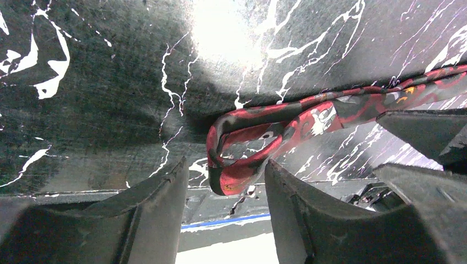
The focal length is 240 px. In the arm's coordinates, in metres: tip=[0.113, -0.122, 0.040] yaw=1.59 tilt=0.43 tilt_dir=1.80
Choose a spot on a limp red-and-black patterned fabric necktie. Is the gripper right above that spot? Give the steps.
Limp red-and-black patterned fabric necktie: pixel (331, 111)
Where the gripper would land: (225, 162)
Gap right in the picture ≈ 0.100 m
Gap up in the picture ≈ -0.003 m
Picture right, in the arm's axes = (cos(yaw), sin(yaw)) = (cos(1.59), sin(1.59)) = (-0.019, 1.000)
Picture up, in the arm's axes = (-sin(yaw), cos(yaw)) = (-1.000, -0.019)
Move = gap right * picture right + gap up * picture up = 0.100 * (-0.019, 1.000) + (-0.003) * (-1.000, -0.019) = (0.001, 0.100) m
Goal = tip + move = (0.113, -0.122) + (0.001, 0.100) = (0.114, -0.022) m
Distance to move = sqrt(0.001^2 + 0.100^2) = 0.100 m
Lined up (within 0.02 m)? 0.100 >= 0.02, so no
